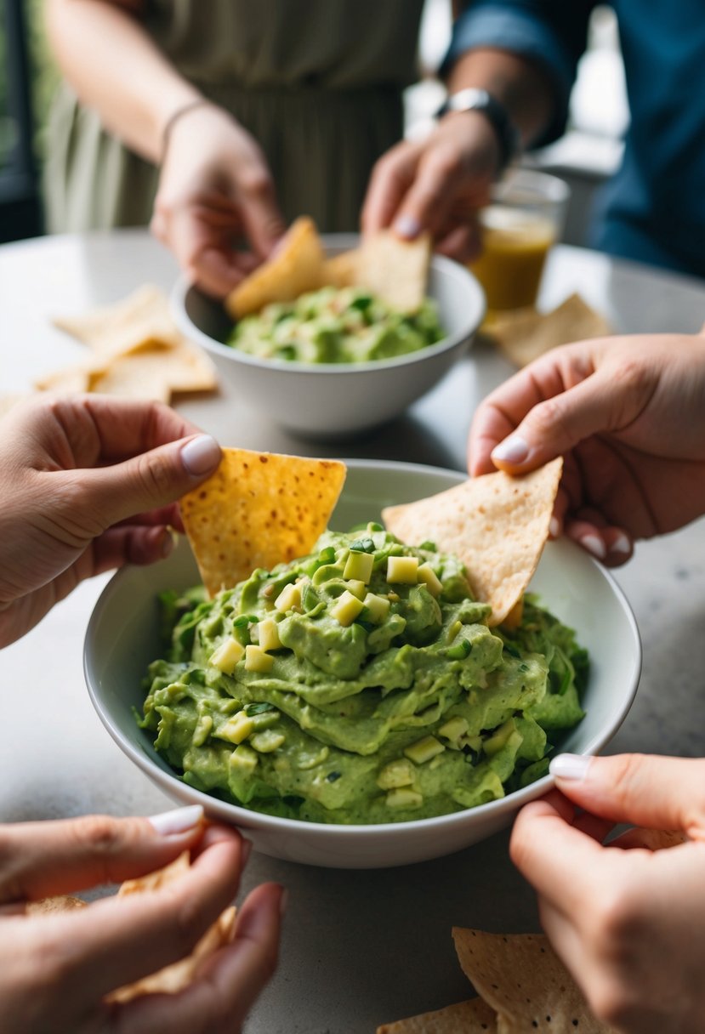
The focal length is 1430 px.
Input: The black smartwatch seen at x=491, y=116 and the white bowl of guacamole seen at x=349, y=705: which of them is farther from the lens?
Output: The black smartwatch.
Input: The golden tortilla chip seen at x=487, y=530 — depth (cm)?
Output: ~53.7cm.
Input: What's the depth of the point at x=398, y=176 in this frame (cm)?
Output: ~82.2cm.
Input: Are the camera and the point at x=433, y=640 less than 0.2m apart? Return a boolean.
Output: False
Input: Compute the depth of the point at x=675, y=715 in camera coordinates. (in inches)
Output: ~22.5in.
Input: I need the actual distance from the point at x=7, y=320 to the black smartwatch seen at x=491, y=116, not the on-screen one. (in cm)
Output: ~31.8cm.
